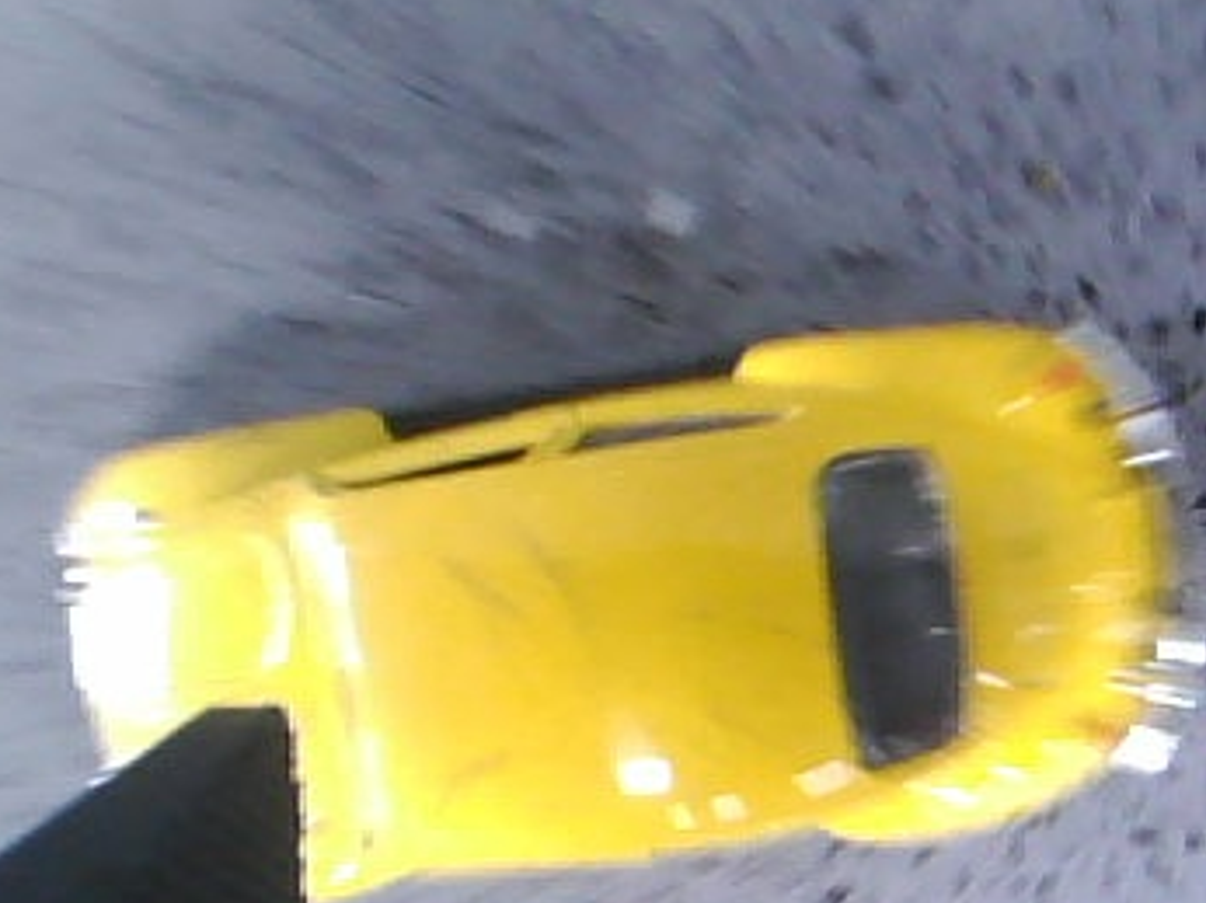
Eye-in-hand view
**Question:** will need to grip the yellow beetle, how wide is it
(A) 1.6 inches
(B) 2.3 inches
(C) 0.7 inches
(D) 1.1 inches
**Answer:** A

**Question:** What length does the yellow beetle have?
(A) 8.0 inches
(B) 3.7 inches
(C) 17.1 inches
**Answer:** B

**Question:** At what distance from the camera does the yellow beetle appear?
(A) 5.4 inches
(B) 31.8 inches
(C) 17.6 inches
(D) 9.7 inches
**Answer:** A

